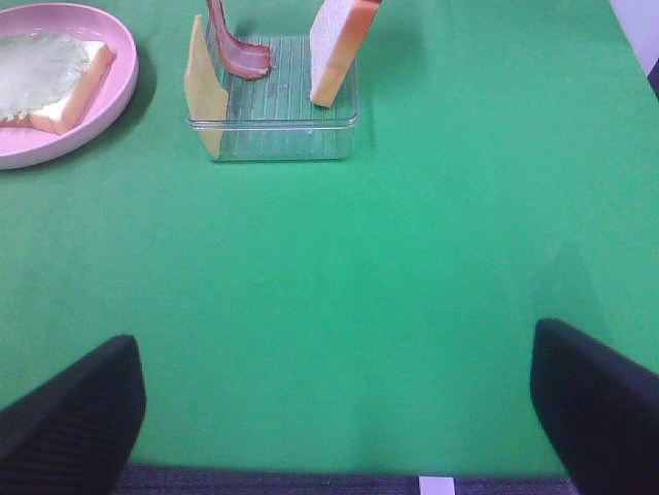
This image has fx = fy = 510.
Is the bacon strip seen at (243, 59) on the gripper's right or left side? Left.
What side-to-side motion aligns the claw with the pink plate seen at (24, 146)? 9.9 inches left.
Along the approach axis only, how far from the fingertips to the bacon strip seen at (243, 59)? 16.8 inches.
How far is the pink plate seen at (24, 146) from where the picture was taken? 17.3 inches.
Would you say the end effector should go up or down, in its camera view, to point directly at the bacon strip seen at (243, 59)? Up.
